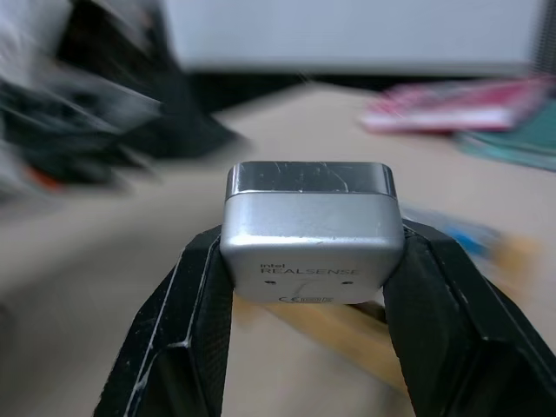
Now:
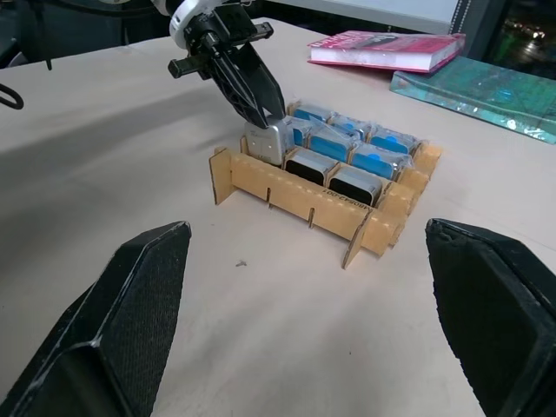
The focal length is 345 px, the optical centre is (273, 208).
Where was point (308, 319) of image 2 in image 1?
out of view
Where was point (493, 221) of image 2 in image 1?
out of view
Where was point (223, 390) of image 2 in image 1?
out of view
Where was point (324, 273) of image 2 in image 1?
out of view
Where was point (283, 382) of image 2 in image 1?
out of view
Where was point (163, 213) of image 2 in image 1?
hidden
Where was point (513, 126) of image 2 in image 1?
out of view
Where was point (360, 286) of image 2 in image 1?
out of view
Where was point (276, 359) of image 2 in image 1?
out of view
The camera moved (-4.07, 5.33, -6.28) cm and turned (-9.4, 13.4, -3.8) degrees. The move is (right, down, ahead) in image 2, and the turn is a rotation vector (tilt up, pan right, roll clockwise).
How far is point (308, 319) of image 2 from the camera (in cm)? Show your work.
In image 1: out of view, so can't triangulate
Estimated depth ≈ 23.9 cm
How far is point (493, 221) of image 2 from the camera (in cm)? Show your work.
In image 1: out of view, so can't triangulate
Estimated depth ≈ 33.2 cm
